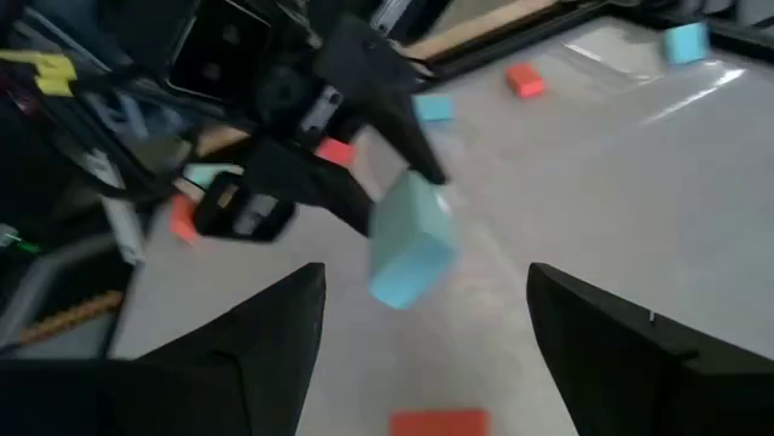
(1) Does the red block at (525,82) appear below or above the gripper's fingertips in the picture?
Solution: above
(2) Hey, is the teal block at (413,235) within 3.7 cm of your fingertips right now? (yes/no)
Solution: yes
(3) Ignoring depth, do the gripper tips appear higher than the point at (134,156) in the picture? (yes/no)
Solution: no
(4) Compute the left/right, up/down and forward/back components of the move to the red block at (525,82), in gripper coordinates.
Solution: 16.1 cm right / 3.9 cm up / 41.5 cm forward
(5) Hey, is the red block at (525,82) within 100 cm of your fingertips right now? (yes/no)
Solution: yes
